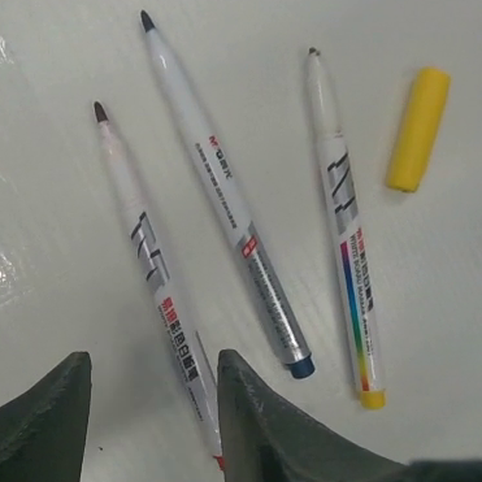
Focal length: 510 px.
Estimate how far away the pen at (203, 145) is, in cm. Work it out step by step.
True size ≈ 13.4 cm
Endpoints: (146, 11), (302, 377)
Size in pixels = √((302 - 146)² + (377 - 11)²) = 398 px
Depth = focal length × true size / size in pixels = 510 × 13.4 / 398 = 17.2 cm
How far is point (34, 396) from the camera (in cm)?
10.3
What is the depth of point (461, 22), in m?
0.180
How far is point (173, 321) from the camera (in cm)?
17.4
